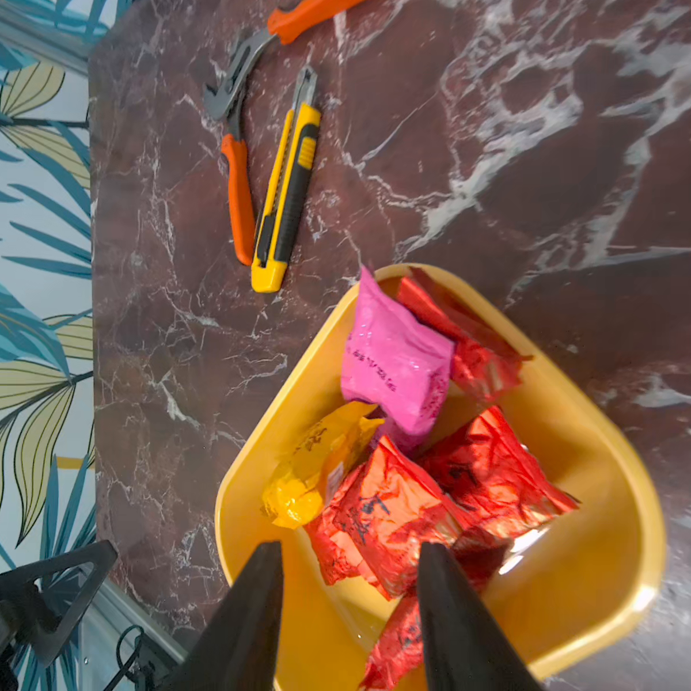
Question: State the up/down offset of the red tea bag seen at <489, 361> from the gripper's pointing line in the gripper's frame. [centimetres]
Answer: Up: 1.8 cm.

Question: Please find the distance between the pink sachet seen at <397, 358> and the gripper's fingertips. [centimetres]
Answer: ~9.1 cm.

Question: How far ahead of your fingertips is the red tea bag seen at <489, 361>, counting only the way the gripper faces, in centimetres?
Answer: ~6.2 cm.

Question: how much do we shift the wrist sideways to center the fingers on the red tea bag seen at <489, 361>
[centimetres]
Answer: Right: 5.1 cm.

